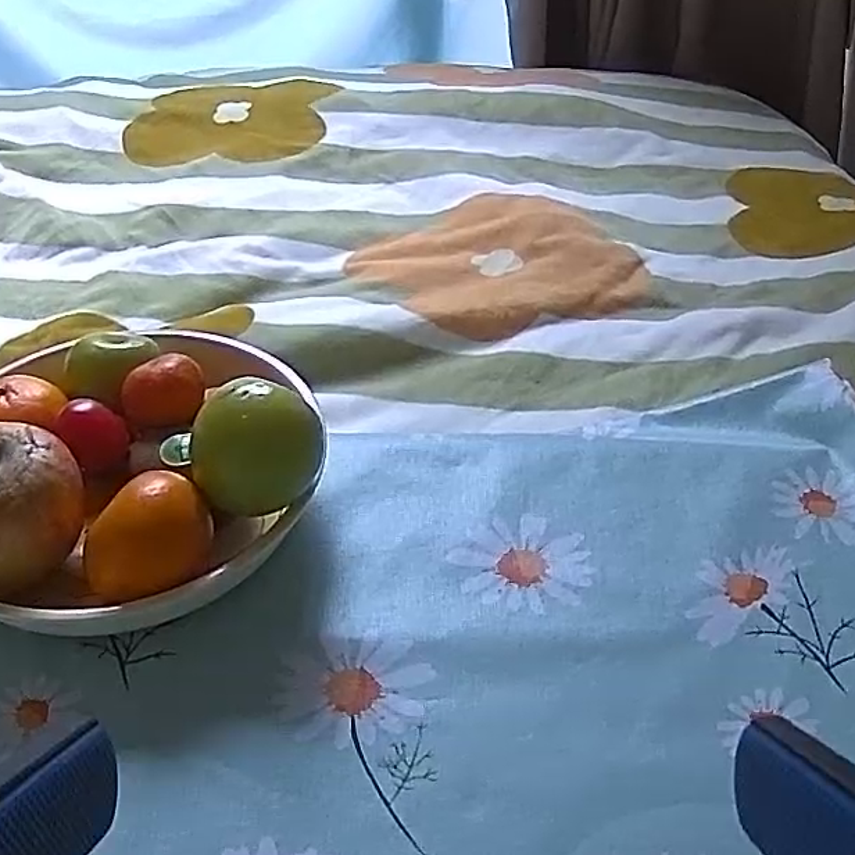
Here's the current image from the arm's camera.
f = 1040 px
Taking the bowl at pixel (246, 542) as reference, the small red fruit at pixel (92, 429) appears on the left side in the photo.
Measured against the green apple at pixel (253, 442), the small red fruit at pixel (92, 429) falls to the left in the image.
